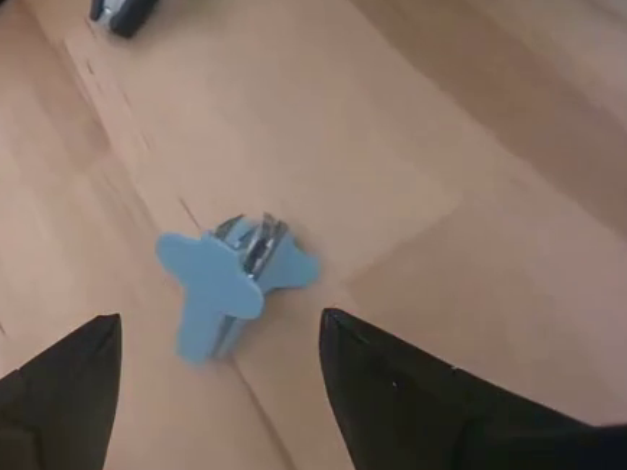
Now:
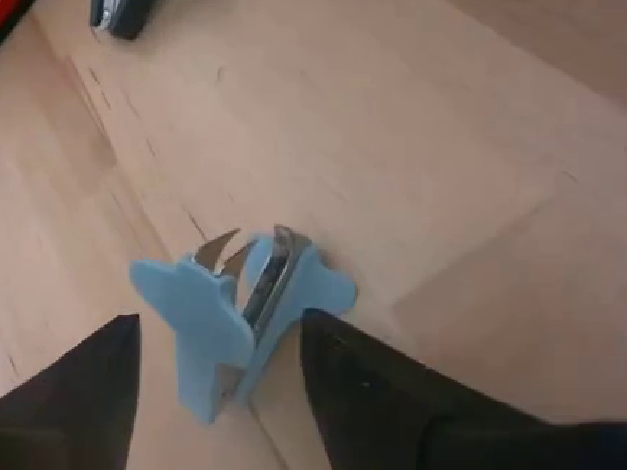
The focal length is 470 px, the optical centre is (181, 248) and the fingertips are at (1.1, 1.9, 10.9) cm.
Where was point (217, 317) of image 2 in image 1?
[233, 281]
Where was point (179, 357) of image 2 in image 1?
[185, 313]
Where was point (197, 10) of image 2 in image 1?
[191, 20]
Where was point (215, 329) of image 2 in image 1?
[229, 290]
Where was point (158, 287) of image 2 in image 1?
[179, 255]
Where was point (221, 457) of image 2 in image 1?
[206, 396]
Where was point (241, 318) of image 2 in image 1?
[254, 284]
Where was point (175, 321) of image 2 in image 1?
[189, 283]
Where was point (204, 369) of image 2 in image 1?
[211, 320]
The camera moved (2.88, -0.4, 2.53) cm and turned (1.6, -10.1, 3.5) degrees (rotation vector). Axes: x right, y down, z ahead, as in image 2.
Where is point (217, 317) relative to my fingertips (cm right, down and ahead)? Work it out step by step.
In image 1: (233, 281)
Lens distortion: small
Without the rotation = (233, 281) rotated by (-1.6, 10.1, -3.5) degrees = (322, 290)
Shift in x = 322 - 217 = 105 px
Pixels from centre = 322 - 181 = 141 px
Depth = (focal length * move right - pixels from centre * move ahead) / shift = (470 * 2.88 - 141 * 2.53) / 105 = (1353.6 - 356.73) / 105 = 996.87 / 105 = 9.5 cm
Right of the camera = (x - centre x) * depth / focal length = (217 - 181) * 9.5 / 470 = 0.7 cm
Down from the camera = (y - centre y) * depth / focal length = (317 - 248) * 9.5 / 470 = 1.4 cm
Offset = (right, down, depth) - fingertips = (0.7, 1.4, 9.5) - (1.1, 1.9, 10.9) = (-0.4, -0.5, -1.4) cm
Would the fingertips close on that exact spot? yes
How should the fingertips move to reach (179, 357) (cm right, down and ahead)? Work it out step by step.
In image 1: (185, 313)
Lens distortion: small
Without the rotation = (185, 313) rotated by (-1.6, 10.1, -3.5) degrees = (274, 325)
Shift in x = 274 - 179 = 95 px
Pixels from centre = 274 - 181 = 93 px
Depth = (focal length * move right - pixels from centre * move ahead) / shift = (470 * 2.88 - 93 * 2.53) / 95 = (1353.6 - 235.29) / 95 = 1118.31 / 95 = 11.8 cm
Right of the camera = (x - centre x) * depth / focal length = (179 - 181) * 11.8 / 470 = -0.1 cm
Down from the camera = (y - centre y) * depth / focal length = (357 - 248) * 11.8 / 470 = 2.7 cm
Offset = (right, down, depth) - fingertips = (-0.1, 2.7, 11.8) - (1.1, 1.9, 10.9) = (-1.2, 0.8, 0.9) cm
Would the fingertips close on that exact spot? maybe
